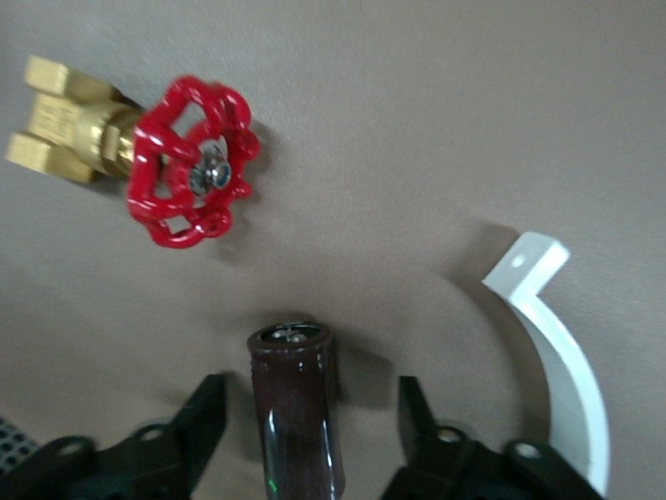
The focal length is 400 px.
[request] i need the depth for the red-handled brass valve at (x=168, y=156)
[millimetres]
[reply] 104 millimetres
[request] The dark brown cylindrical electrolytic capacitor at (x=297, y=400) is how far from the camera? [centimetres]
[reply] 12.9 centimetres
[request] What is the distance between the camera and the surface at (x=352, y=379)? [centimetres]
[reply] 15.9 centimetres
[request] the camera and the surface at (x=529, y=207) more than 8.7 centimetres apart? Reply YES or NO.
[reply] YES
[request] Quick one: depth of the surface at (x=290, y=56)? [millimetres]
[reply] 143 millimetres
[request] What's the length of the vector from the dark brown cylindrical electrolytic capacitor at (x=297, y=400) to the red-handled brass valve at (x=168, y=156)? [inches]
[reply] 3.2 inches
